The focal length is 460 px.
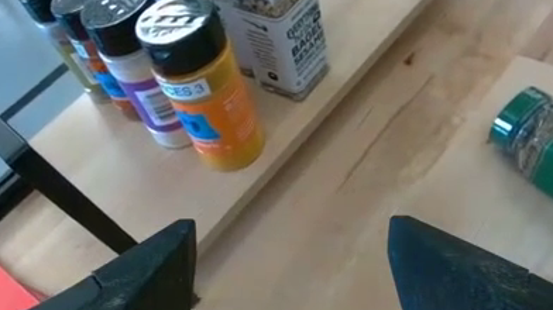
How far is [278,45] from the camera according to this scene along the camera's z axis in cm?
29.2

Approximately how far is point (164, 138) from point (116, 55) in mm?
80

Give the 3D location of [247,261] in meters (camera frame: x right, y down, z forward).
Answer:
(-0.020, 0.073, 0.314)

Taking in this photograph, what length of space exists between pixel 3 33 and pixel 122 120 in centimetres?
230.4

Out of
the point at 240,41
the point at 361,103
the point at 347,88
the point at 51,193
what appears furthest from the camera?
the point at 361,103

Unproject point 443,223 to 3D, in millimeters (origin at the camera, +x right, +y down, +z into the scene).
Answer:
(107, 44, 302)

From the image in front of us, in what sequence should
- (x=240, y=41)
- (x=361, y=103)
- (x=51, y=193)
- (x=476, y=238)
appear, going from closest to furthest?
(x=51, y=193) < (x=476, y=238) < (x=240, y=41) < (x=361, y=103)

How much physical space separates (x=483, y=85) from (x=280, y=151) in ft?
0.565

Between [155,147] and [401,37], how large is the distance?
0.775 ft

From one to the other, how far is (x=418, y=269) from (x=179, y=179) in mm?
240

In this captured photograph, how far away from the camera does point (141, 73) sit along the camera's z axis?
26.8cm

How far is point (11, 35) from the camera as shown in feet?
7.106

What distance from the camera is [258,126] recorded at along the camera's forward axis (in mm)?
302

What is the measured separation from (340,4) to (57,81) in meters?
1.767

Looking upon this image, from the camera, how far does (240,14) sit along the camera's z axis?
29.1 centimetres

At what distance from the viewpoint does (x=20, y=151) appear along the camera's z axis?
0.535 feet

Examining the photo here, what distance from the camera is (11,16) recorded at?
2286mm

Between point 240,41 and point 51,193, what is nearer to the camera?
point 51,193

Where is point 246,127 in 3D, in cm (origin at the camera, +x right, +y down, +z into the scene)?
(-2.0, -1.7, 28.6)

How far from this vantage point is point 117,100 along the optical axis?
345mm

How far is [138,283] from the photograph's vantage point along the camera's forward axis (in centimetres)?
7.0

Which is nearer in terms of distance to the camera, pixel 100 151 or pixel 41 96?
pixel 100 151

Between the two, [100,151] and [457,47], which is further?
[457,47]
